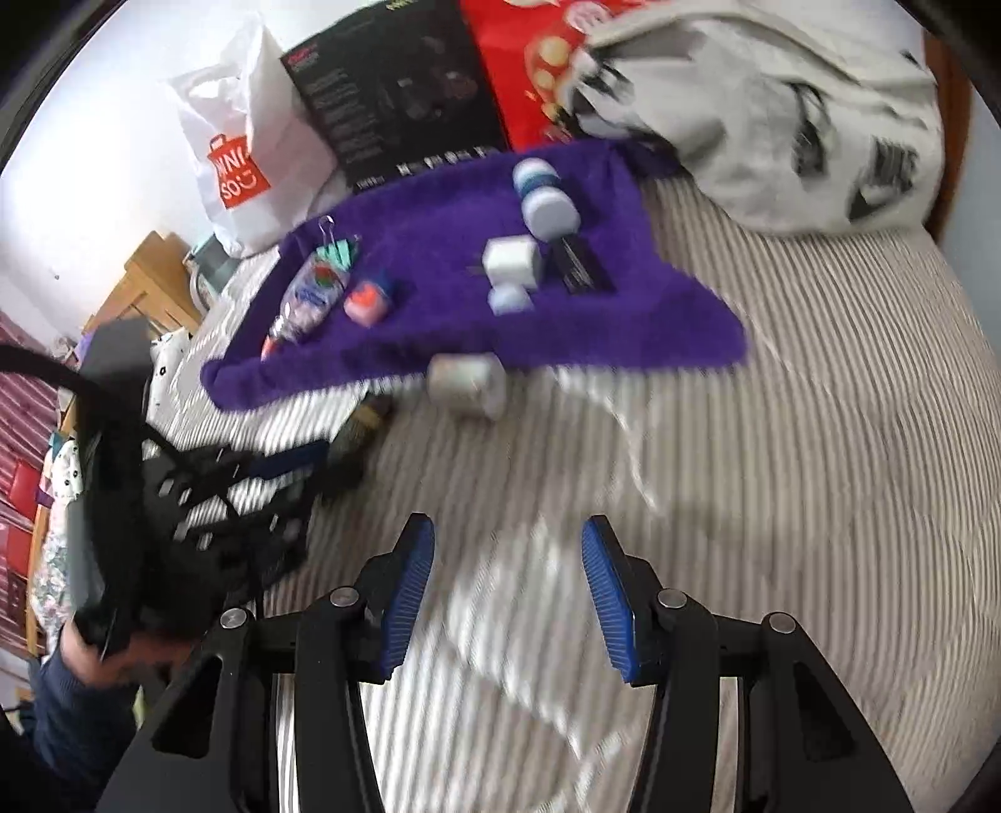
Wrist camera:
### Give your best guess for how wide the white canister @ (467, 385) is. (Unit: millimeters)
I'd estimate 40 millimeters.

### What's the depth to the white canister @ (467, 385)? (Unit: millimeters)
Looks like 182 millimeters.

